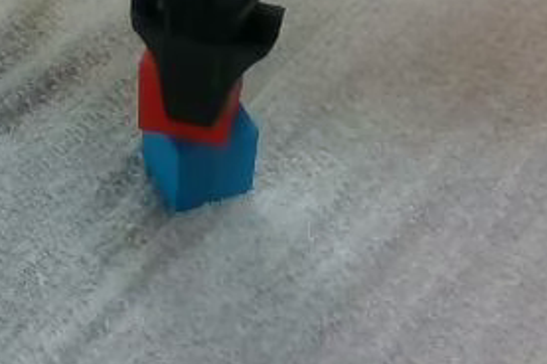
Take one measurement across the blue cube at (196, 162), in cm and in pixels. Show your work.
True size ~ 5.0 cm
Endpoints: (151, 176), (255, 146)
Size in the image = sqrt((255 - 151)**2 + (176 - 146)**2) = 108 px
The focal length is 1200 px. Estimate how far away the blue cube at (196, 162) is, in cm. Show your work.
Distance from the camera = focal length * true size / size in the image = 1200 * 5.0 / 108 = 55.6 cm
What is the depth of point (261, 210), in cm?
53.0
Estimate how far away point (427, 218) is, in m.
0.529
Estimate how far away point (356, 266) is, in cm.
51.0
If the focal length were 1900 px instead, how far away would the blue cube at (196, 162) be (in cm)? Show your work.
Distance from the camera = focal length * true size / size in the image = 1900 * 5.0 / 108 = 88.0 cm
